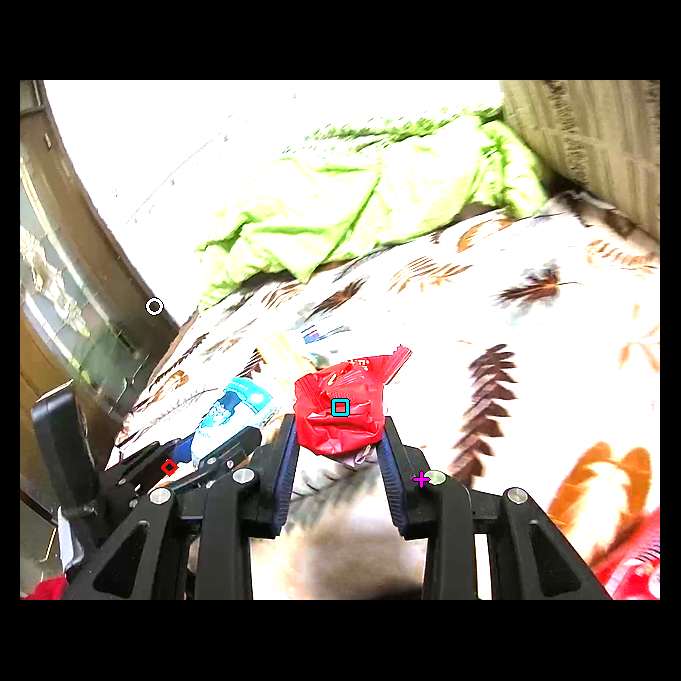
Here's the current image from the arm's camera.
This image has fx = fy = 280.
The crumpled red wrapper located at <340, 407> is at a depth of 123 millimetres.
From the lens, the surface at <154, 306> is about 1115 millimetres away.
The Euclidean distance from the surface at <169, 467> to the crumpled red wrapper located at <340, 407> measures 159 millimetres.
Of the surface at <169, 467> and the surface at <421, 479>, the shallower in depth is the surface at <421, 479>.
